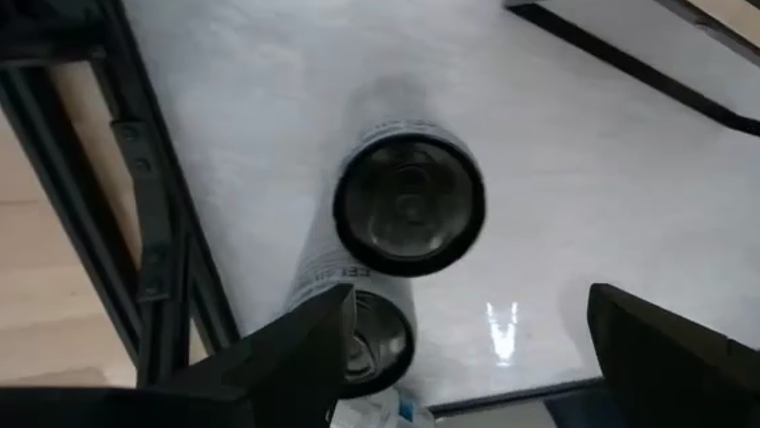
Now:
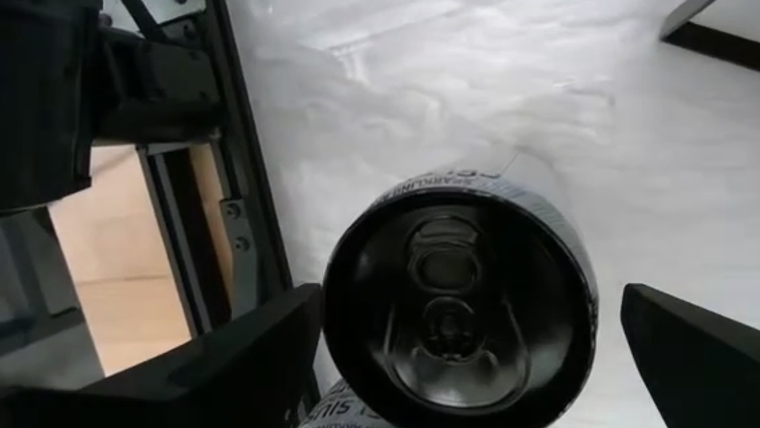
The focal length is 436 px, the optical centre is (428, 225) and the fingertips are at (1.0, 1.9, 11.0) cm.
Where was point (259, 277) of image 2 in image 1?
[166, 198]
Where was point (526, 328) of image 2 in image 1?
[448, 208]
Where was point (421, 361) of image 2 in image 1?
[393, 234]
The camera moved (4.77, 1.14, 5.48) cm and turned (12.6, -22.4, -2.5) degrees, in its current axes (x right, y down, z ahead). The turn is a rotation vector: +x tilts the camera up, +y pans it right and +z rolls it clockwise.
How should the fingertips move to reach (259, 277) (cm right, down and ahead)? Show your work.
Match in image 1: (166, 198)
Lens distortion: small
With the camera's turn undone = (166, 198) rotated by (-12.6, 22.4, 2.5) degrees = (361, 286)
Shift in x = 361 - 259 = 102 px
Pixels from centre = 361 - 428 = -67 px
Depth = (focal length * move right - pixels from centre * move ahead) / shift = (436 * 4.77 - (-67) * 5.48) / 102 = (2079.72 - (-367.16)) / 102 = 2446.88 / 102 = 24.0 cm
Right of the camera = (x - centre x) * depth / focal length = (259 - 428) * 24.0 / 436 = -9.3 cm
Down from the camera = (y - centre y) * depth / focal length = (277 - 225) * 24.0 / 436 = 2.9 cm
From the fingertips = (right, down, depth) - fingertips = (-9.3, 2.9, 24.0) - (1.0, 1.9, 11.0) = (-10.3, 1.0, 13.0) cm
Is that point where the fingertips would close? no
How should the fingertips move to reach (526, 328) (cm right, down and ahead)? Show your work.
Match in image 1: (448, 208)
Lens distortion: small
With the camera's turn undone = (448, 208) rotated by (-12.6, 22.4, 2.5) degrees = (633, 314)
Shift in x = 633 - 526 = 107 px
Pixels from centre = 633 - 428 = 205 px
Depth = (focal length * move right - pixels from centre * move ahead) / shift = (436 * 4.77 - 205 * 5.48) / 107 = (2079.72 - 1123.4) / 107 = 956.32 / 107 = 8.9 cm
Right of the camera = (x - centre x) * depth / focal length = (526 - 428) * 8.9 / 436 = 2.0 cm
Down from the camera = (y - centre y) * depth / focal length = (328 - 225) * 8.9 / 436 = 2.1 cm
From the fingertips = (right, down, depth) - fingertips = (2.0, 2.1, 8.9) - (1.0, 1.9, 11.0) = (1.0, 0.2, -2.1) cm
Is that point where the fingertips would close? yes
